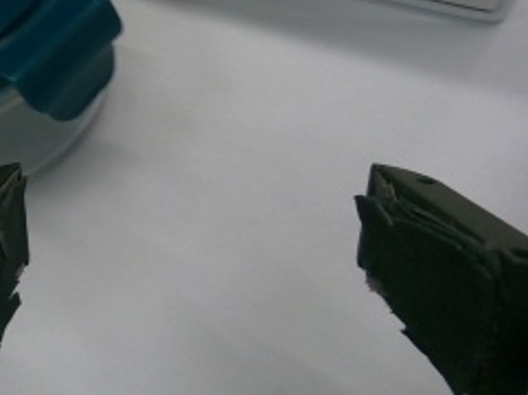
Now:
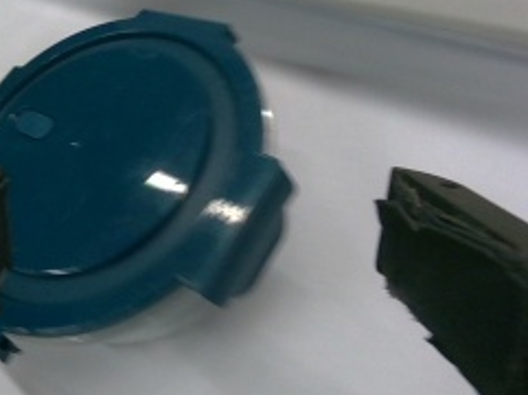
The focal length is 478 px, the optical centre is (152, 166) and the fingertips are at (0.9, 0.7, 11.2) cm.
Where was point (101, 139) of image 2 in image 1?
out of view
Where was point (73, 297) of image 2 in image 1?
out of view
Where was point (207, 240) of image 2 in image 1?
[30, 48]
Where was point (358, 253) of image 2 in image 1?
[188, 130]
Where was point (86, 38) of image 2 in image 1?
out of view
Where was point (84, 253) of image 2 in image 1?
out of view
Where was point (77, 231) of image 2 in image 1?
out of view
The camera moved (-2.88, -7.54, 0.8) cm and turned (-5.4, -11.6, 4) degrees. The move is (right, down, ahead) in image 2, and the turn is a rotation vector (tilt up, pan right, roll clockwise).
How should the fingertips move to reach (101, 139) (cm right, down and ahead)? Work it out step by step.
Match in image 1: out of view, so can't triangulate
Depth by eye: about 18.9 cm
Right of the camera = (x - centre x) * depth / focal length = (101 - 152) * 18.9 / 478 = -2.0 cm
Down from the camera = (y - centre y) * depth / focal length = (139 - 166) * 18.9 / 478 = -1.1 cm
From the fingertips = (right, down, depth) - fingertips = (-2.0, -1.1, 18.9) - (0.9, 0.7, 11.2) = (-2.9, -1.8, 7.7) cm
If I closed now, would that point be between the fingertips? no
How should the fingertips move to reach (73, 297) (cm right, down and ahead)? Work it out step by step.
Match in image 1: out of view, so can't triangulate
Depth by eye: about 16.0 cm
Right of the camera = (x - centre x) * depth / focal length = (73 - 152) * 16.0 / 478 = -2.6 cm
Down from the camera = (y - centre y) * depth / focal length = (297 - 166) * 16.0 / 478 = 4.4 cm
From the fingertips = (right, down, depth) - fingertips = (-2.6, 4.4, 16.0) - (0.9, 0.7, 11.2) = (-3.5, 3.7, 4.8) cm
If I closed now, would that point be between the fingertips? no
